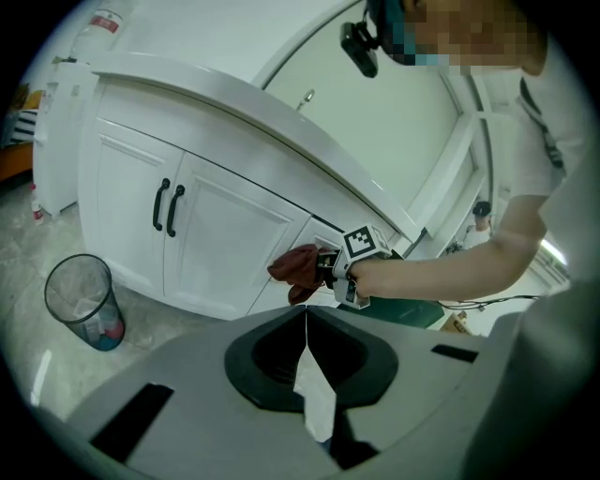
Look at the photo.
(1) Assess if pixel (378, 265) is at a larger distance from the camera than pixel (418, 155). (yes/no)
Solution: No
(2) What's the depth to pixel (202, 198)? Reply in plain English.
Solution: The depth at pixel (202, 198) is 23.3 centimeters.
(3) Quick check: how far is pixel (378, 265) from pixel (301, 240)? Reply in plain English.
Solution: A string stretched from pixel (378, 265) to pixel (301, 240) would measure 17.8 centimeters.
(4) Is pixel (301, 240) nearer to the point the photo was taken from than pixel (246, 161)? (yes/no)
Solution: No
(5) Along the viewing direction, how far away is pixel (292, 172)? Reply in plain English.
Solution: Relative to the camera, pixel (292, 172) sits at a depth of 25.1 centimeters.
